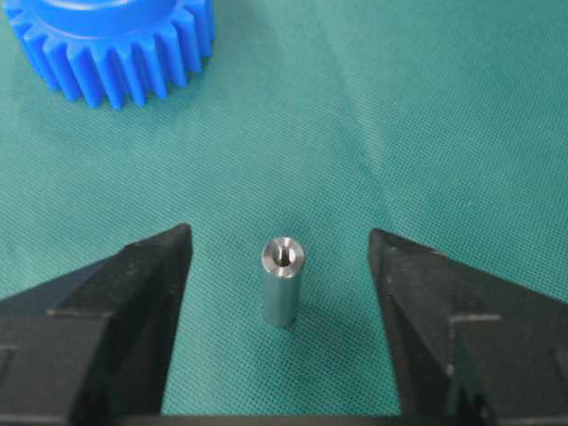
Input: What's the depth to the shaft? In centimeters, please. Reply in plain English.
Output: The estimated depth of the shaft from the camera is 16.1 cm.
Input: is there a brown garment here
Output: No
